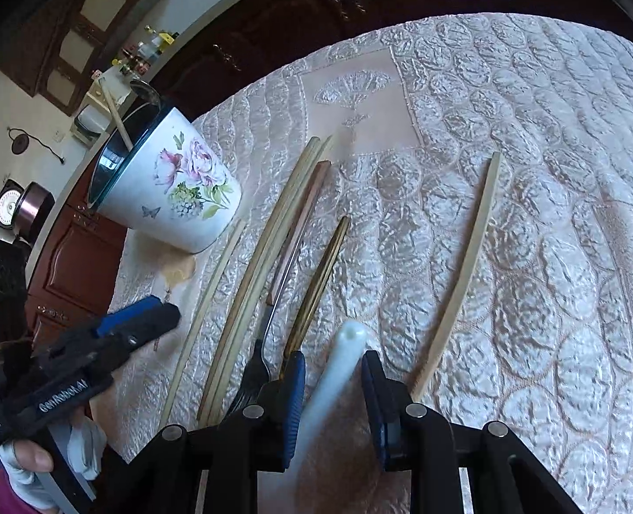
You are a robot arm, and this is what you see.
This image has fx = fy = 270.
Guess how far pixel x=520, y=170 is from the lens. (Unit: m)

The depth is 0.117m.

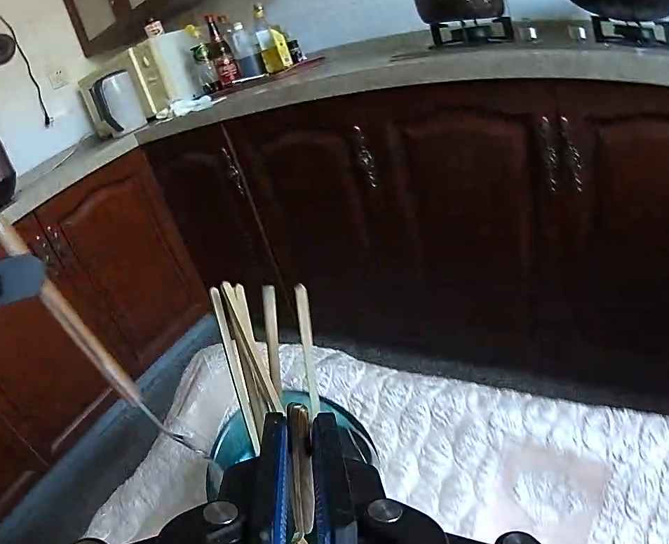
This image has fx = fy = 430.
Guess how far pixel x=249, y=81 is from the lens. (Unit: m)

The depth is 1.266m.

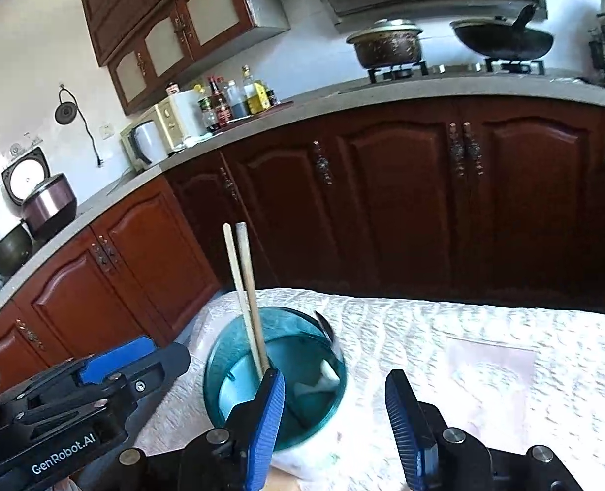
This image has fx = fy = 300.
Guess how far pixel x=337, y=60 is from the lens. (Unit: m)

The depth is 1.200m.

